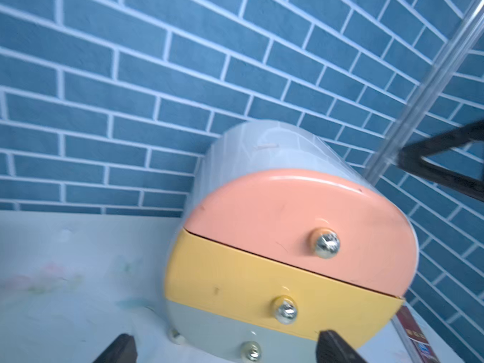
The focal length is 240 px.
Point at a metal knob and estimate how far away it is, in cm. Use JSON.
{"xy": [283, 303], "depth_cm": 21.2}
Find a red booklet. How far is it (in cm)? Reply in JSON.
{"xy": [420, 352], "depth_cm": 41.8}
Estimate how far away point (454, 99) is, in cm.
53.5
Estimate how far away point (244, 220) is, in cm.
18.1
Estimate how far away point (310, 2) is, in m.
0.381
